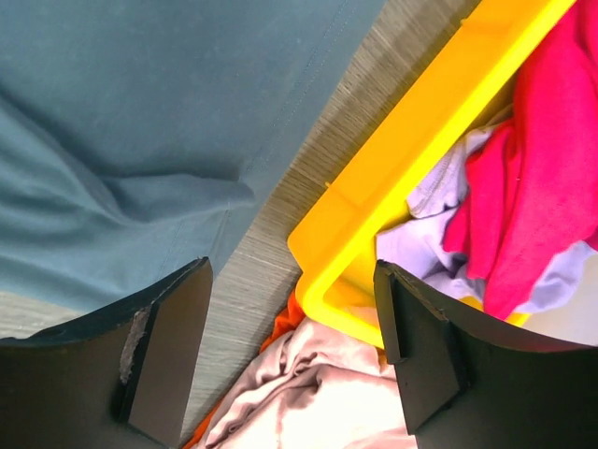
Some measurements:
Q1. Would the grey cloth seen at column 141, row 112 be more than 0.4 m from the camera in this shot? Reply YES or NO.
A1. NO

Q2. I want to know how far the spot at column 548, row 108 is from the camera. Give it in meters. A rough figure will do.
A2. 0.23

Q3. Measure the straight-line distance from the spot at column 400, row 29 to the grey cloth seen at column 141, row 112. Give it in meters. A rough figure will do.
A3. 0.15

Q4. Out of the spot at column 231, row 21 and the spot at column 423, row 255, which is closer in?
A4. spot at column 231, row 21

